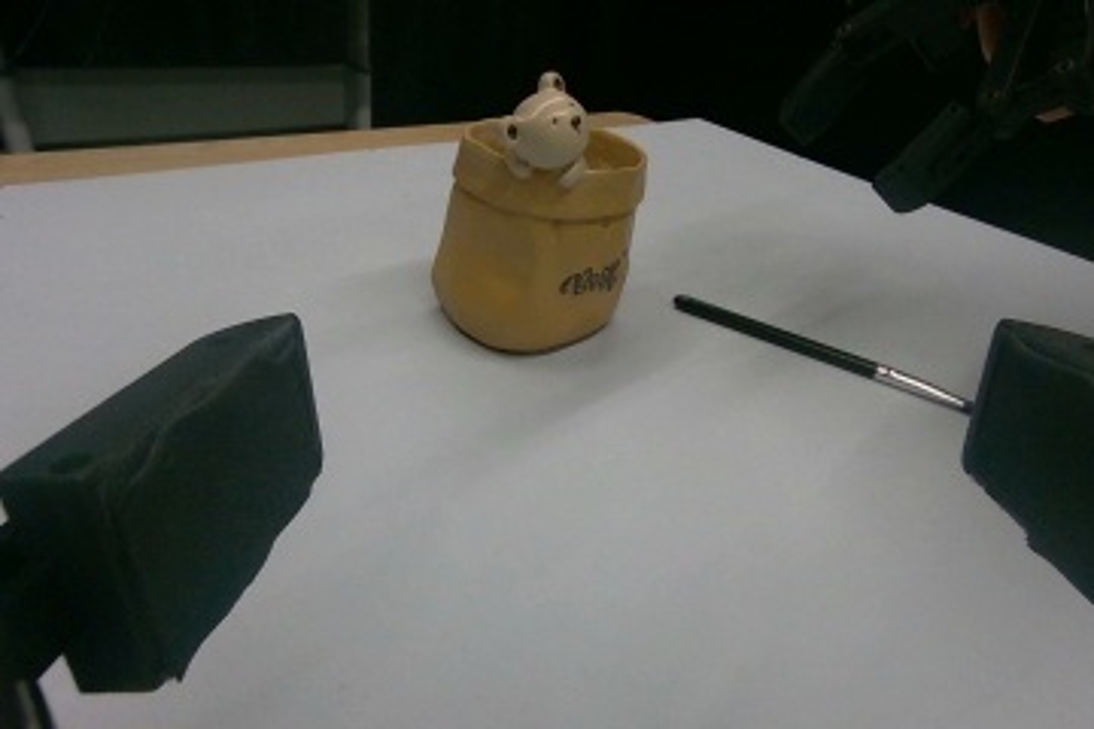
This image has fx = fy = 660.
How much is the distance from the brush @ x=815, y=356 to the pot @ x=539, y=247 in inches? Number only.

6.0

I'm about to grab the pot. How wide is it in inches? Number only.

2.9

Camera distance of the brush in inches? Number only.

12.6

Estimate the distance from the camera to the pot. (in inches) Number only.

9.8

